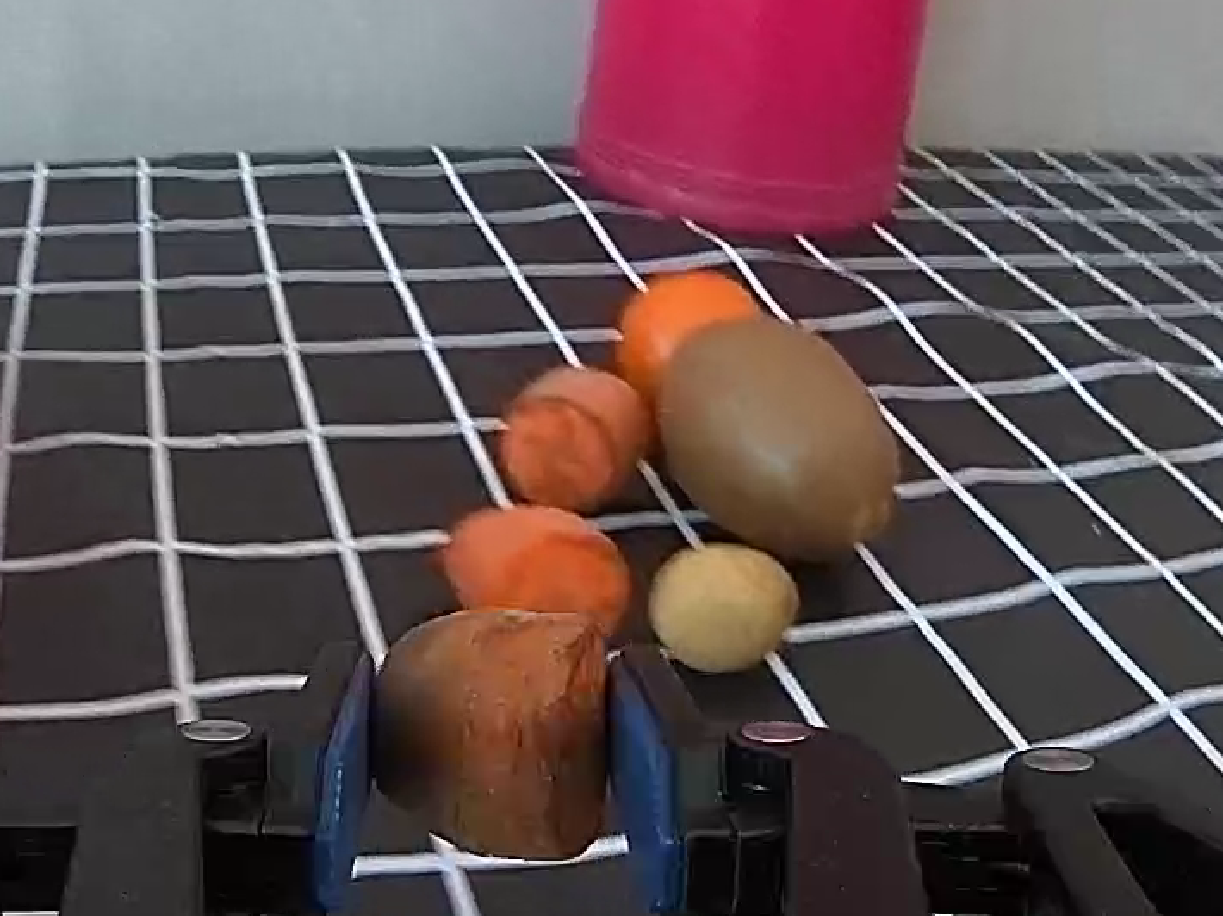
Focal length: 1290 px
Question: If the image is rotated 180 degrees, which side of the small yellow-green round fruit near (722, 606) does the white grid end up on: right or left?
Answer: Left.

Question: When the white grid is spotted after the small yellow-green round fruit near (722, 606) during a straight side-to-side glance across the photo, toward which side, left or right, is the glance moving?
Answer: Right.

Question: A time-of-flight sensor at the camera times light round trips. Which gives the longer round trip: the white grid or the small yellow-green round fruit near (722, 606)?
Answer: The white grid.

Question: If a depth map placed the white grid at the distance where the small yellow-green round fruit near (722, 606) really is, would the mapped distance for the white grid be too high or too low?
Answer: Too low.

